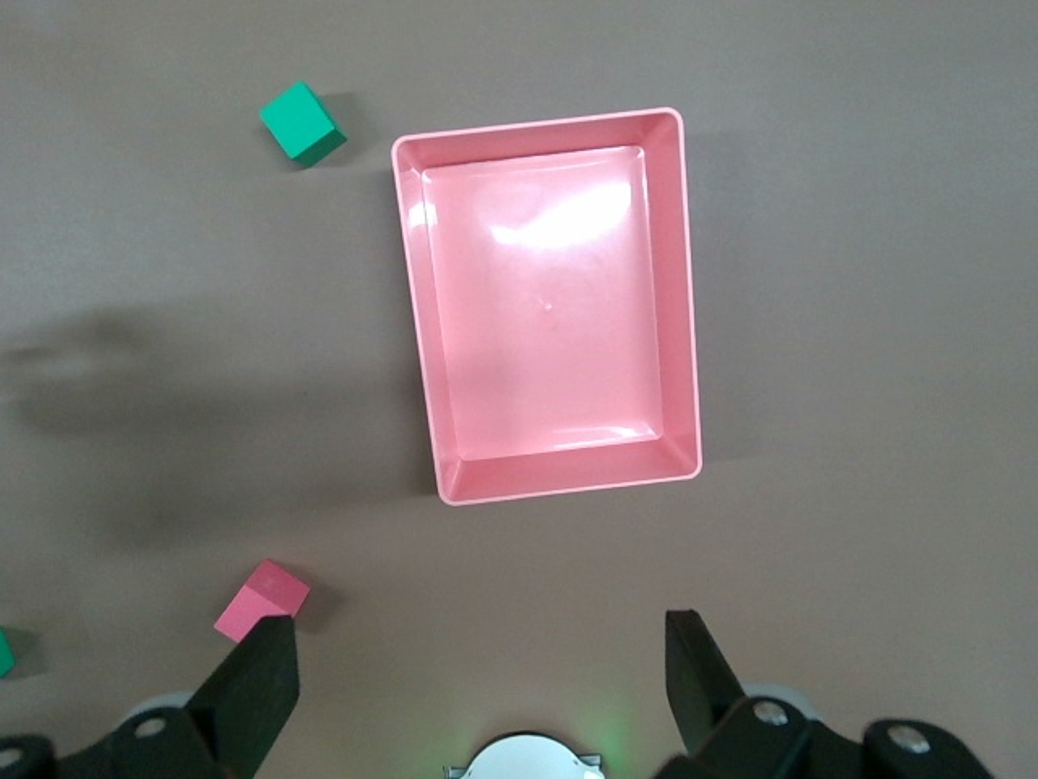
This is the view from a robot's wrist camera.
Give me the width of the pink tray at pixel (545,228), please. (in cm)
About 24.5 cm.
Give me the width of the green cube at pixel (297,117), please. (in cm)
About 5.1 cm.
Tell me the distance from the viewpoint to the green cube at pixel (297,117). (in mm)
I'd estimate 550 mm.
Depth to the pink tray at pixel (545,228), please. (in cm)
That's 62.0 cm.
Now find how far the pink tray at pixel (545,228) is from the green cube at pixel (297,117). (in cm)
It's about 24.6 cm.
